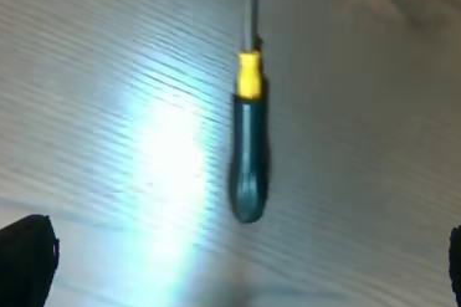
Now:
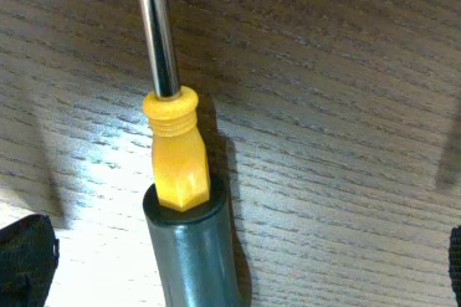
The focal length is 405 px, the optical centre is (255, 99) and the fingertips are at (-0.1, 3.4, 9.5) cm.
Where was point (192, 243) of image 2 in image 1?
[251, 113]
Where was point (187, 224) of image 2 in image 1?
[250, 104]
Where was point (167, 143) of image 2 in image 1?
[245, 69]
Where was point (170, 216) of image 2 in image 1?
[243, 101]
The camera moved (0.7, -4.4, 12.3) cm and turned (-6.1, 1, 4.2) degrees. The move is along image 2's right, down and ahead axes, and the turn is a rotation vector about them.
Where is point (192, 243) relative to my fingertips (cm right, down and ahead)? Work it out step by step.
Same point in image 1: (251, 113)
Lens distortion: small
With the camera's turn undone = (251, 113) rotated by (6.1, -1, -4.2) degrees = (243, 70)
Disparity in y = 70 − 243 = -173 px
Pixels from centre = 70 − 99 = -29 px
Depth = (focal length × move down − pixels from centre × move ahead) ÷ disparity = (405 × (-4.4) − (-29) × 12.3) ÷ (-173) = (-1782 − (-356.7)) ÷ (-173) = -1425.3 ÷ (-173) = 8.2 cm
Right of the camera = (x − centre x) × depth ÷ focal length = (192 − 255) × 8.2 ÷ 405 = -1.3 cm
Down from the camera = (y − centre y) × depth ÷ focal length = (243 − 99) × 8.2 ÷ 405 = 2.9 cm
Offset = (right, down, depth) − fingertips = (-1.3, 2.9, 8.2) − (-0.1, 3.4, 9.5) = (-1.2, -0.5, -1.3) cm
If I closed now, would that point be between the fingertips? yes
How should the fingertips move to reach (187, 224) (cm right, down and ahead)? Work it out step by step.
Same point in image 1: (250, 104)
Lens distortion: small
With the camera's turn undone = (250, 104) rotated by (6.1, -1, -4.2) degrees = (242, 61)
Disparity in y = 61 − 224 = -163 px
Pixels from centre = 61 − 99 = -38 px
Depth = (focal length × move down − pixels from centre × move ahead) ÷ disparity = (405 × (-4.4) − (-38) × 12.3) ÷ (-163) = (-1782 − (-467.4)) ÷ (-163) = -1314.6 ÷ (-163) = 8.1 cm
Right of the camera = (x − centre x) × depth ÷ focal length = (187 − 255) × 8.1 ÷ 405 = -1.4 cm
Down from the camera = (y − centre y) × depth ÷ focal length = (224 − 99) × 8.1 ÷ 405 = 2.5 cm
Offset = (right, down, depth) − fingertips = (-1.4, 2.5, 8.1) − (-0.1, 3.4, 9.5) = (-1.3, -0.9, -1.4) cm
If I closed now, would that point be between the fingertips? maybe
